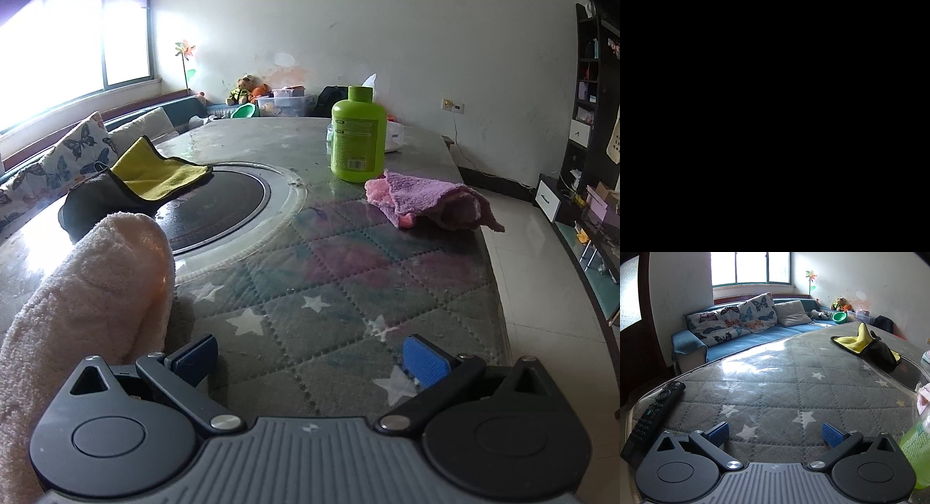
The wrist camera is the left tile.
The round black hob at (217,212) appears at a camera distance of 30.4 cm.
The pale pink towel at (85,295) appears at a camera distance of 11.6 cm.
The lime-green bottle at (358,136) appears at a camera distance of 30.9 cm.
The surface at (113,386) appears at a camera distance of 6.2 cm.
The surface at (412,148) appears at a camera distance of 50.6 cm.
The pink-purple cloth at (430,197) appears at a camera distance of 23.6 cm.
